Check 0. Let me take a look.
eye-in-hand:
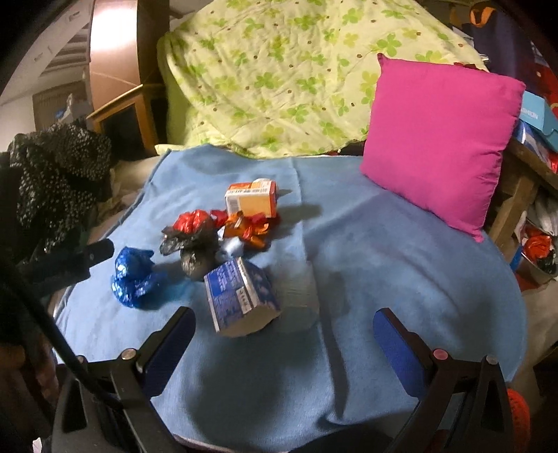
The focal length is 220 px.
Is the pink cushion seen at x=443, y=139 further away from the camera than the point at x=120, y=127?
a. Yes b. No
b
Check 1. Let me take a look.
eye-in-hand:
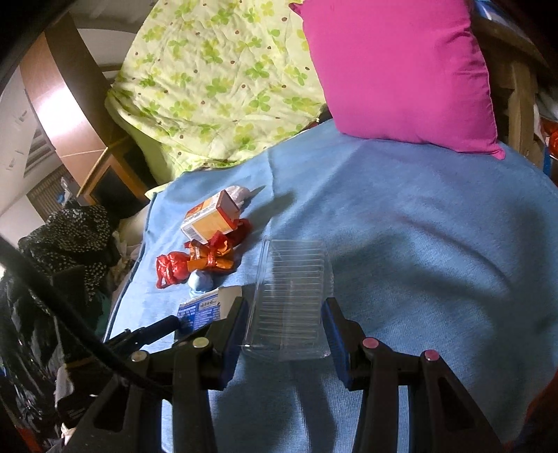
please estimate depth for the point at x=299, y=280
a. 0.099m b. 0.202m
b
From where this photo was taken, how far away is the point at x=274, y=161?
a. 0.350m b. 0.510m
b
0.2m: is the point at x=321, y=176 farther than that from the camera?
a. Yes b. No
a
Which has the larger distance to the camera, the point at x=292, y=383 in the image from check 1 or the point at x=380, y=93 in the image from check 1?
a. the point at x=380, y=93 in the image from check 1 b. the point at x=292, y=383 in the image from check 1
a
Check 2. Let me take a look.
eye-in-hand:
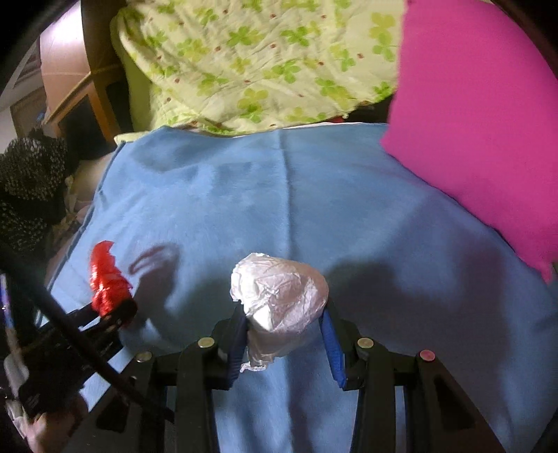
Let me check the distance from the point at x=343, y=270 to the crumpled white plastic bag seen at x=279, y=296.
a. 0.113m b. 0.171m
a
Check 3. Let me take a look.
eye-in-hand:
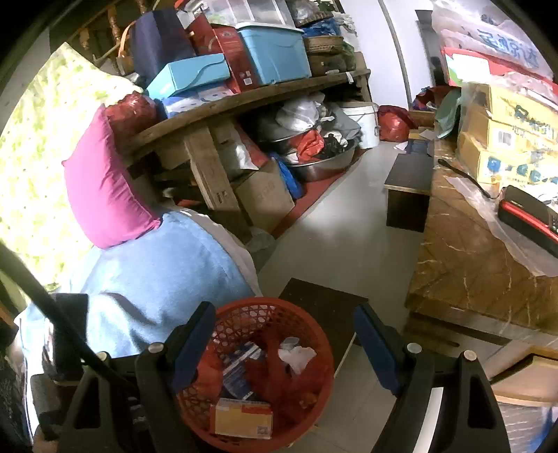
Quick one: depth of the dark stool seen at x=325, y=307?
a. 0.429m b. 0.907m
a
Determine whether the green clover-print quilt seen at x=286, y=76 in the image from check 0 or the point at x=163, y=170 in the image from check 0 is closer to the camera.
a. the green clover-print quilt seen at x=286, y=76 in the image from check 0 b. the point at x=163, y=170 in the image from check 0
b
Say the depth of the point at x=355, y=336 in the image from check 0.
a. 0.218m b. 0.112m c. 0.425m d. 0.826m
a
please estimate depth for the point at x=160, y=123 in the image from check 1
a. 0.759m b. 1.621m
a
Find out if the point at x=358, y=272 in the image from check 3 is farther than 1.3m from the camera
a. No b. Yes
a
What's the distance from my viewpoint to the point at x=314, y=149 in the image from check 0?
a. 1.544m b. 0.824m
b
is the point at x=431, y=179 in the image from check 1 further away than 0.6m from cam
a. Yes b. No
b
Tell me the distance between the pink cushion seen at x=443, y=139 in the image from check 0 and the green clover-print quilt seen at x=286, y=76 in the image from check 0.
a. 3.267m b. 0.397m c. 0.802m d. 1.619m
c
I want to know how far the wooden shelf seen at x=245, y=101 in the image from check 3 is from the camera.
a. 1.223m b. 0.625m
b
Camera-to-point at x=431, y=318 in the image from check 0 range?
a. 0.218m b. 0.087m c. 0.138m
a
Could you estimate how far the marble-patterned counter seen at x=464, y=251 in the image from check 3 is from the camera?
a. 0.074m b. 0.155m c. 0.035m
b
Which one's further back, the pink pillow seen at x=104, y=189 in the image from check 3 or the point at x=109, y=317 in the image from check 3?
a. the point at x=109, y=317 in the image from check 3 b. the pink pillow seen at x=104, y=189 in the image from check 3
b
